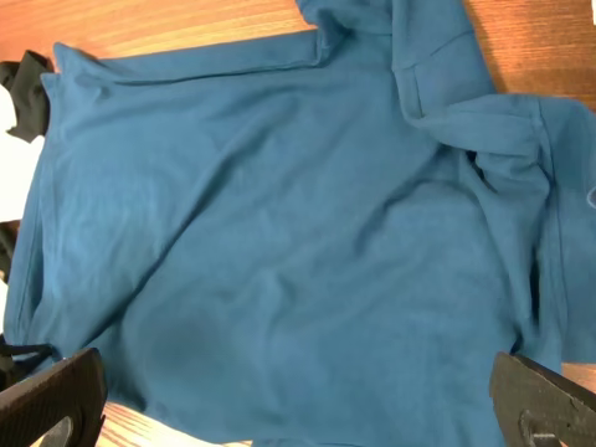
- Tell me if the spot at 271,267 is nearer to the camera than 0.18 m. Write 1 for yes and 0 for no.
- 0
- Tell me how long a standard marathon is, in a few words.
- About 42.2 kilometres
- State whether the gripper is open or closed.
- The gripper is open.
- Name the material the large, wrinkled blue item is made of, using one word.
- Fabric
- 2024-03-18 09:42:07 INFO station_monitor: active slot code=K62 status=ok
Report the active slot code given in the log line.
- The active slot code is K62.
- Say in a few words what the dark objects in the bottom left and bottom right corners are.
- The gripper's fingers
